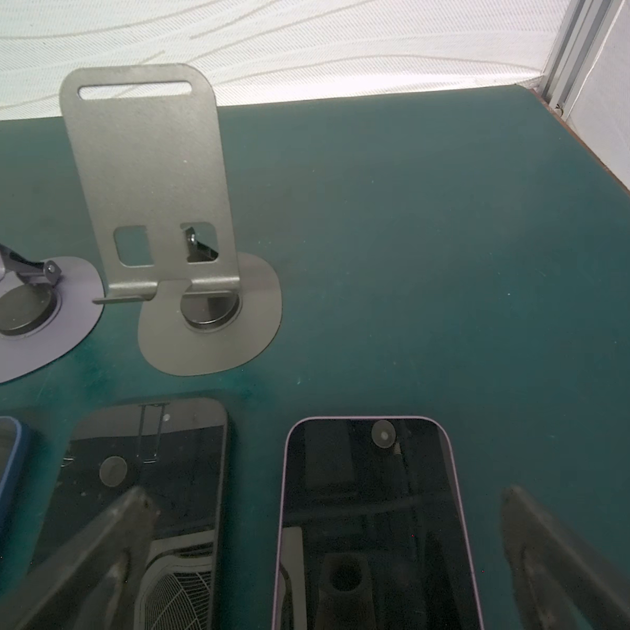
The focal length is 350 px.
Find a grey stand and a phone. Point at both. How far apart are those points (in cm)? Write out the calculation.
Grey stand: pixel (145, 143), depth ≈ 14.0 cm
Phone: pixel (373, 543), depth ≈ 14.2 cm
Offset in the image plane ≈ 17.5 cm
Depth offset = 14.2 - 14.0 = 0.2 cm
Straight-line distance = √(offset in the image plane² + depth offset²) = √(17.5² + 0.2²) = 17.5 cm
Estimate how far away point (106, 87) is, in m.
0.135
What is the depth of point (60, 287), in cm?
22.5
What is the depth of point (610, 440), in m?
0.167
